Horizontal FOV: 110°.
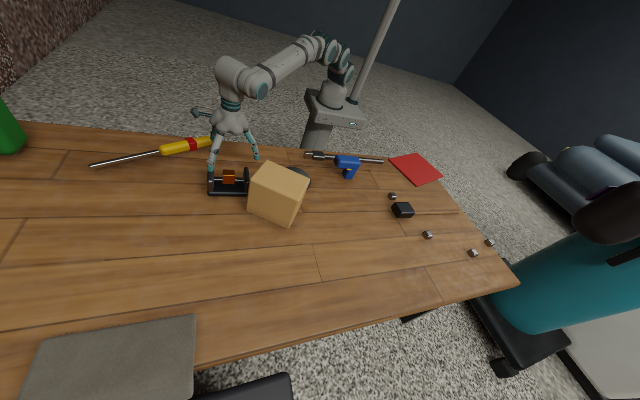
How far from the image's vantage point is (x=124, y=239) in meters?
0.63

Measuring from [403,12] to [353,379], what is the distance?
24.837 feet

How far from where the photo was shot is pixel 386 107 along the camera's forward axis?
4301 mm

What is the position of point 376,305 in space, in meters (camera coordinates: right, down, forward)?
(0.182, 0.339, 0.733)

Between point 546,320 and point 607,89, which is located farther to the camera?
point 607,89

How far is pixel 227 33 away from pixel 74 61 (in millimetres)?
2691

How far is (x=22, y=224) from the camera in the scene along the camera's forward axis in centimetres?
57.7

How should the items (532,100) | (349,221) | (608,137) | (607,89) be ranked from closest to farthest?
(349,221) → (608,137) → (607,89) → (532,100)

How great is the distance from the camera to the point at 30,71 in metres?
2.02

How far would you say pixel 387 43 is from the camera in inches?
246.35

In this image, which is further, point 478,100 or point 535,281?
point 478,100

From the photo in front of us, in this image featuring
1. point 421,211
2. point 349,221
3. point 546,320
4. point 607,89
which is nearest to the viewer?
point 349,221

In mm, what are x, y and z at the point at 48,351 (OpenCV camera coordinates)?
(-521, 291, 437)

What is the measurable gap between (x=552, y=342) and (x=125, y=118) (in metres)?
3.78

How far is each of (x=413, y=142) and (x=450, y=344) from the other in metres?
2.87

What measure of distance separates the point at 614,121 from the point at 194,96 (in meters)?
7.70

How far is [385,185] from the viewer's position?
1196mm

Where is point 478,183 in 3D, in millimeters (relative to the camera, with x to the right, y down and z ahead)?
(2348, -244, 3377)

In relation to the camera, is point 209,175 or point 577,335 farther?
point 577,335

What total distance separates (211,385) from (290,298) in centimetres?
81.5

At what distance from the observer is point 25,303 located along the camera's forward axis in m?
0.48

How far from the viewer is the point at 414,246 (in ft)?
3.17

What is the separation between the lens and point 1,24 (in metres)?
1.77
